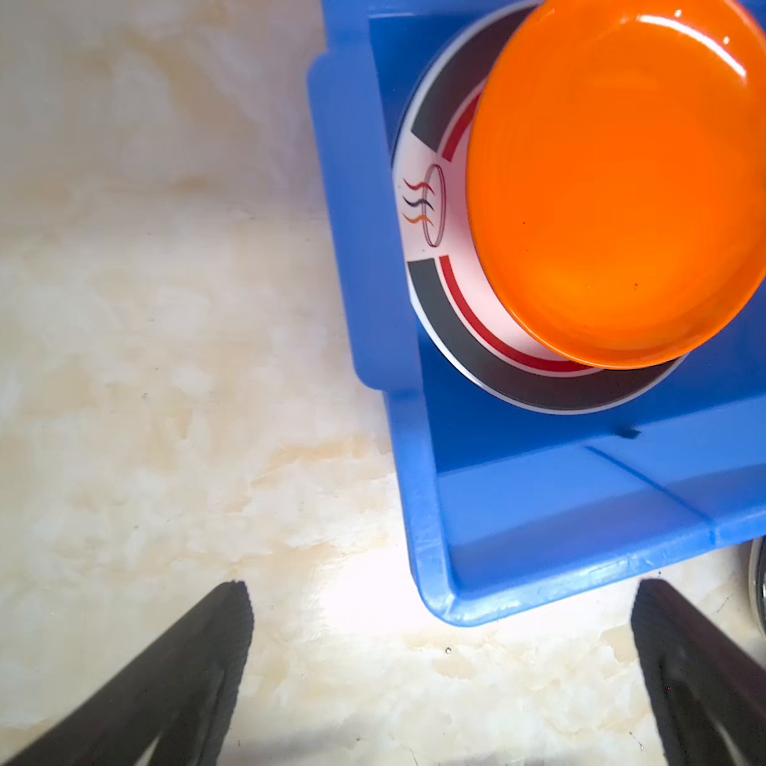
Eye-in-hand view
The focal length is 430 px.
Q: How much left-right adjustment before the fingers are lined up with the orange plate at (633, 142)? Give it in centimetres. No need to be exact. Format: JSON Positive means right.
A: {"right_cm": 9}
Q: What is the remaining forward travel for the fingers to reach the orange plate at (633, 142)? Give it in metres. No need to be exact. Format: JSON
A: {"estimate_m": 0.15}
